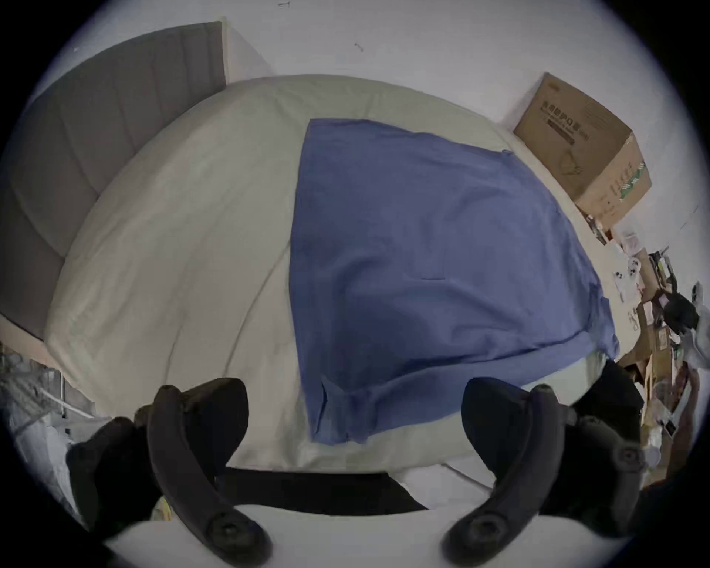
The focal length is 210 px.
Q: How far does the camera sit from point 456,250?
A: 223 millimetres.
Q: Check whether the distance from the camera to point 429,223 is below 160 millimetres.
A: No
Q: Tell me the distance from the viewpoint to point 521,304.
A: The camera is 210 millimetres from point 521,304.
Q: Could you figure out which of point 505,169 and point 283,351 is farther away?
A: Point 505,169.
